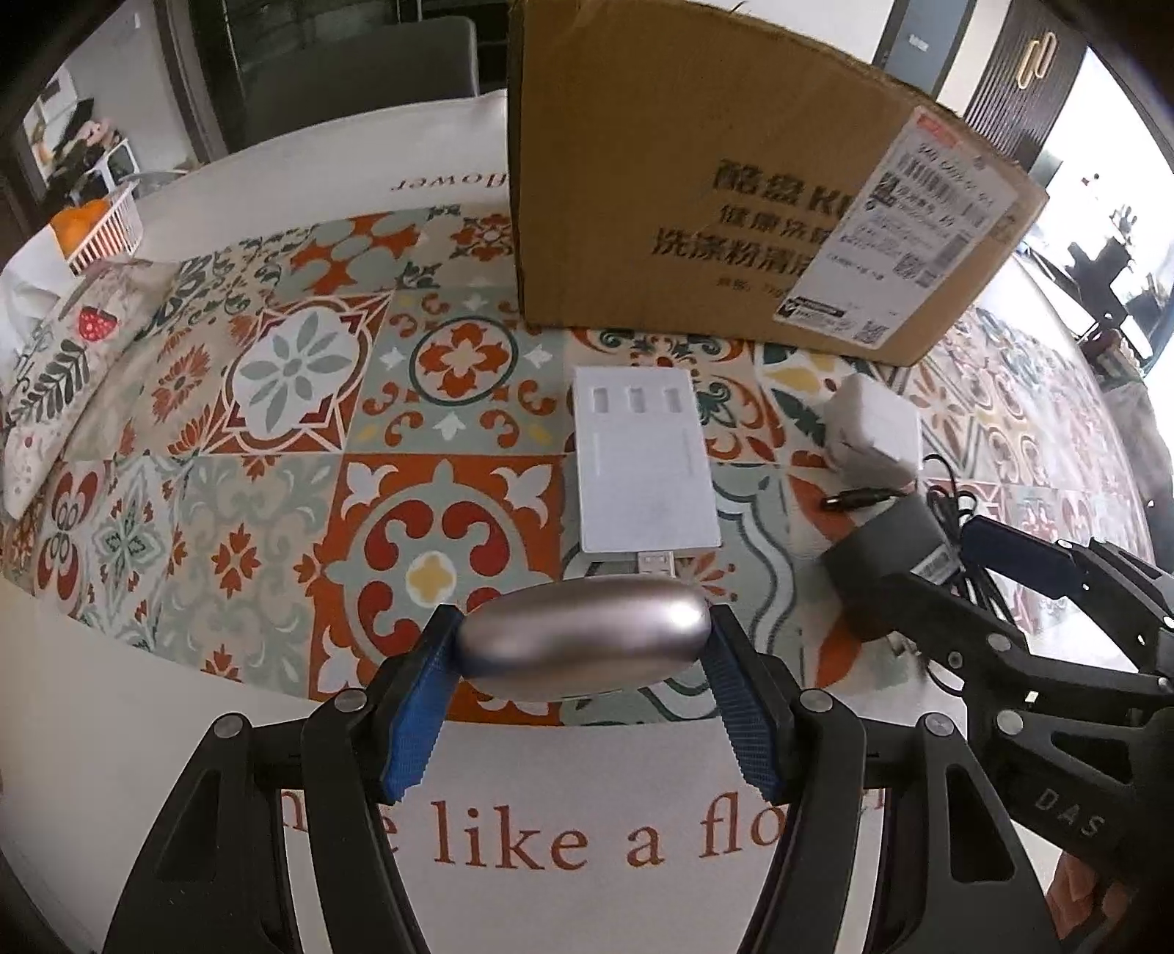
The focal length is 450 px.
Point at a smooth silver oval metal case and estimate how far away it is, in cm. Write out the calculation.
Position in the image: (593, 634)
Opposite edges: (573, 580), (591, 694)
Apparent span = sqrt((591 - 573)**2 + (694 - 580)**2) = 115 px
Actual span ~ 2.6 cm
Depth = focal length * actual span / apparent span = 450 * 2.6 / 115 = 10.2 cm
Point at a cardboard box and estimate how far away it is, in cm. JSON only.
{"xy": [711, 170], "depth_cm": 12.0}
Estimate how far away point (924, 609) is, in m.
0.099
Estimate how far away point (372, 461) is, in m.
0.171
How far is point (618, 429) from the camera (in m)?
0.163
